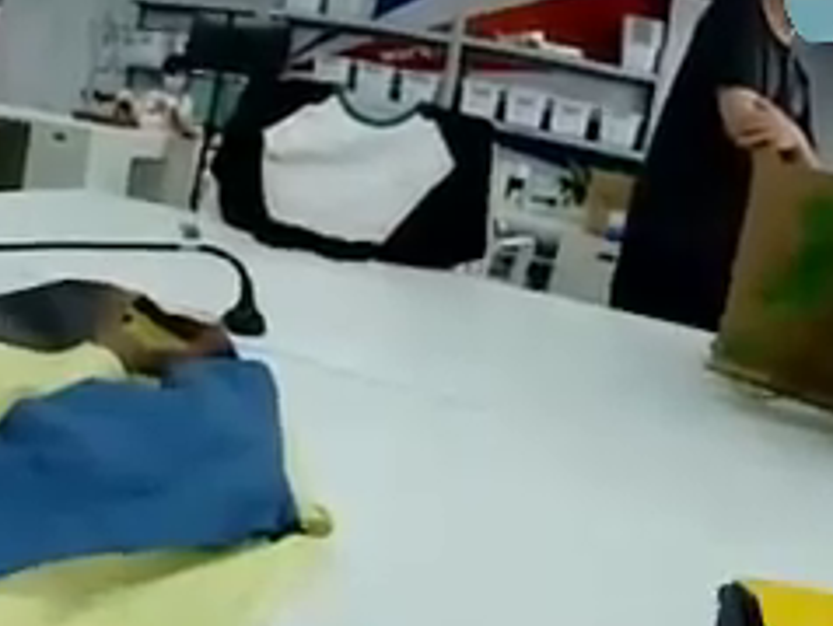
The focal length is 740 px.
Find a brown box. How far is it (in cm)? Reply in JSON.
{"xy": [792, 330], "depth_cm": 68.5}
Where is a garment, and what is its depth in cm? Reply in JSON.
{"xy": [327, 190], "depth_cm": 119.8}
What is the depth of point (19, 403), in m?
0.323
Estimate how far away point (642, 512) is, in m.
0.362
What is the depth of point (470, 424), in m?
0.466
